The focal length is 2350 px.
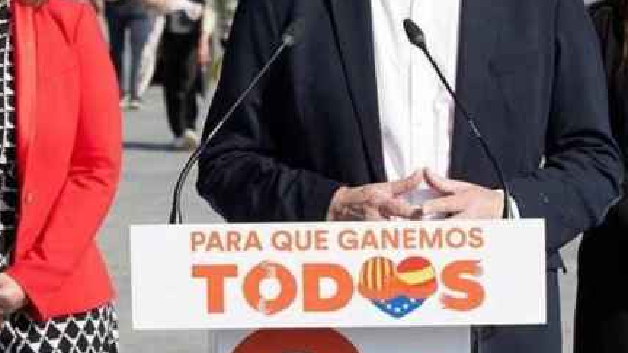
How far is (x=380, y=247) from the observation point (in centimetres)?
351

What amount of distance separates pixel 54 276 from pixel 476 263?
145 cm

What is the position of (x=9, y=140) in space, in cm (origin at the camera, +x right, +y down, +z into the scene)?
(-62, -7, 477)

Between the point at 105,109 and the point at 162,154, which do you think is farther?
the point at 162,154

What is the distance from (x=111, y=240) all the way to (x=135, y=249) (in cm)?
839

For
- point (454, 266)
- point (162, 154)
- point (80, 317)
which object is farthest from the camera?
point (162, 154)

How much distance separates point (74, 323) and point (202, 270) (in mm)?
1381

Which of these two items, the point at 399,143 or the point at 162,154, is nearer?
the point at 399,143

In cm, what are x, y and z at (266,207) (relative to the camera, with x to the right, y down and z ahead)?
(-8, 5, 388)

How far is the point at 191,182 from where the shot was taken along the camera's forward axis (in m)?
15.2

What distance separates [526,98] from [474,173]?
0.58ft

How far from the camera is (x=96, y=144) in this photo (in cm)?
489

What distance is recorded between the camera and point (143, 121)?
19.0 metres

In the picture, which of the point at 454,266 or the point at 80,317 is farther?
the point at 80,317

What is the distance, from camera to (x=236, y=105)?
12.8 ft

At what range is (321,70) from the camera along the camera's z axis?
397 centimetres

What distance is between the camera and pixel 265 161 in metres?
3.96

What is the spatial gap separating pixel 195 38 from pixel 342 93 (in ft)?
43.0

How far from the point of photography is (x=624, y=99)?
17.2 feet

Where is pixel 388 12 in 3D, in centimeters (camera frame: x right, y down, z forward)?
(13, -28, 401)

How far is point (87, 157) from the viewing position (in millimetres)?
4874

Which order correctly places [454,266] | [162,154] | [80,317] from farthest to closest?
[162,154], [80,317], [454,266]

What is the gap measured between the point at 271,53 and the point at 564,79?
515 mm
